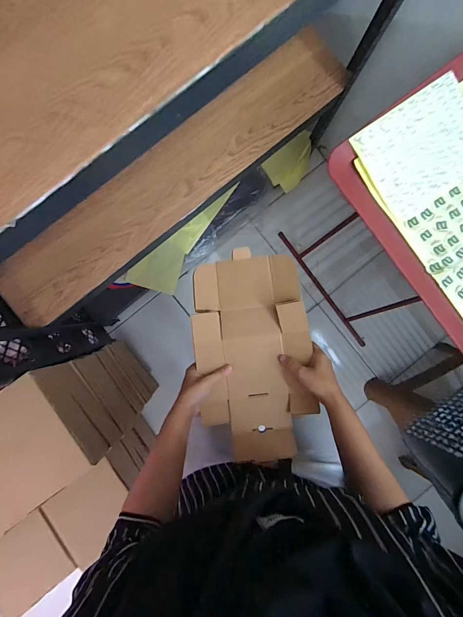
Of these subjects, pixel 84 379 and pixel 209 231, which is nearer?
pixel 84 379

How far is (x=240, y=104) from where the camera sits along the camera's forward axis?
72.3 centimetres

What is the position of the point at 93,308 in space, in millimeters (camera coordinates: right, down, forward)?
(-492, -1, 1124)

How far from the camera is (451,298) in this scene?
1.778ft

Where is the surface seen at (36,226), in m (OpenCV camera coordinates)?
(-0.221, -0.093, 0.358)

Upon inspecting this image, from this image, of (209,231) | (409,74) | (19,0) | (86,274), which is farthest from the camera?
(209,231)

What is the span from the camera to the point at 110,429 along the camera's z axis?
0.691 meters

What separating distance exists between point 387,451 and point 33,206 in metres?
1.351

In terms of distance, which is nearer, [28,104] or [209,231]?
[28,104]

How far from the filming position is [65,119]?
0.325 m

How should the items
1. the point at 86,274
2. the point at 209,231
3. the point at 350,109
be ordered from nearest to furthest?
the point at 86,274 < the point at 350,109 < the point at 209,231

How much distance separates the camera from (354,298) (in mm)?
1224

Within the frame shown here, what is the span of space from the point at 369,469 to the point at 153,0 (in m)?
0.611

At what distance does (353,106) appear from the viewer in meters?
0.857

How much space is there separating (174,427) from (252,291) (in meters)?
0.276

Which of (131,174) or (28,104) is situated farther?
(131,174)

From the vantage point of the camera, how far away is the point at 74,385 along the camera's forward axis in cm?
68.2

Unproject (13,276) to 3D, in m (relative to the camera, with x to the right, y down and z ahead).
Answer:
(-0.487, -0.072, 0.706)

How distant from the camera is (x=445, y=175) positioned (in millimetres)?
536

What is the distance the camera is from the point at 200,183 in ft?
2.272

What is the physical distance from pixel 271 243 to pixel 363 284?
1.279ft

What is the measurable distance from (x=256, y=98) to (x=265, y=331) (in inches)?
21.54

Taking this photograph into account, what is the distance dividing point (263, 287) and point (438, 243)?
1.010 feet
